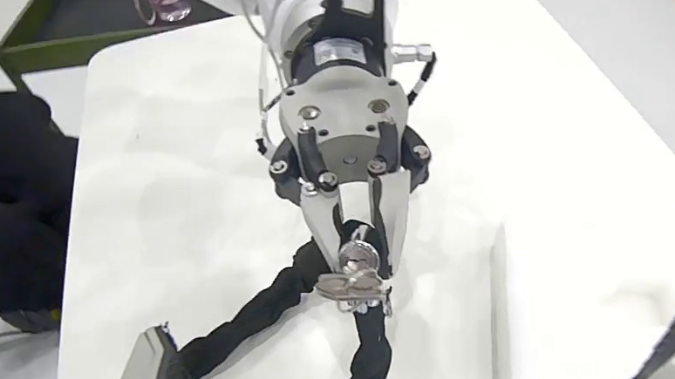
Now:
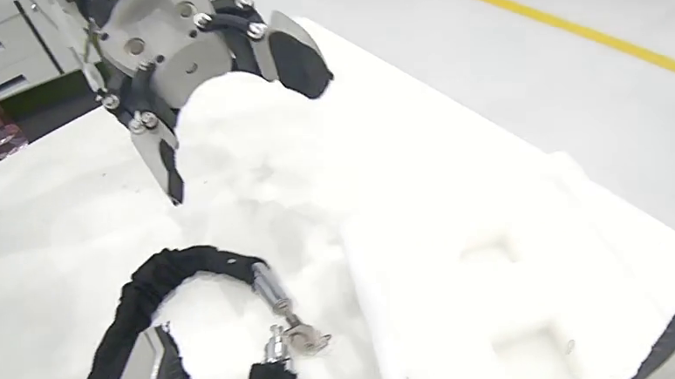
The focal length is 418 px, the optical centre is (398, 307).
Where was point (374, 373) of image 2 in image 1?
[489, 373]
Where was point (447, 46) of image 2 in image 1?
[619, 35]
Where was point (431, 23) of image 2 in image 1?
[611, 4]
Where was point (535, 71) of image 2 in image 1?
out of view
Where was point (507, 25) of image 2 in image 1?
out of view
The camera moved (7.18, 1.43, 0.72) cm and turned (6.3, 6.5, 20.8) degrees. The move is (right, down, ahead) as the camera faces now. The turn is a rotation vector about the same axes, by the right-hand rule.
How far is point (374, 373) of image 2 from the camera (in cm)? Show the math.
Match in image 1: (489, 373)
Lens distortion: small
Without the rotation = (489, 373) rotated by (-6.3, -6.5, -20.8) degrees = (468, 390)
Parallax in x = 468 - 374 = 94 px
Pixels from centre = 468 - 398 = 70 px
Depth = (focal length * move right - pixels from centre * move ahead) / parallax = (418 * 7.18 - 70 * 0.72) / 94 = (3001.24 - 50.4) / 94 = 2950.84 / 94 = 31.4 cm
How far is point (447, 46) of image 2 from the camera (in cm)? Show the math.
Match in image 1: (619, 35)
Lens distortion: too large to triangulate
Depth by eye ≈ 178.5 cm
